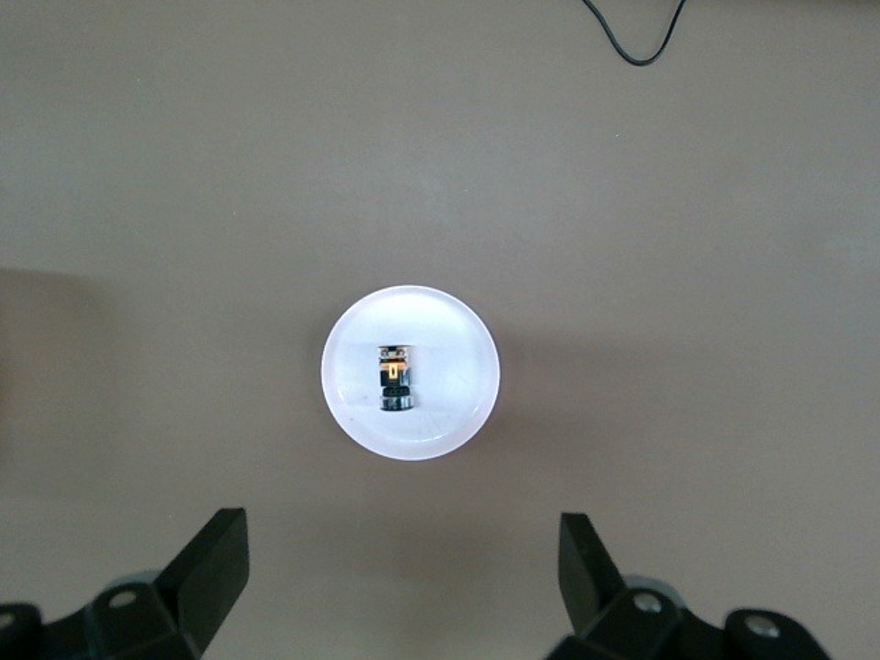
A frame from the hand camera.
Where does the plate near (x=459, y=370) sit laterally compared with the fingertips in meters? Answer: 0.032 m to the right.
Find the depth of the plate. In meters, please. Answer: Roughly 0.564 m from the viewpoint.
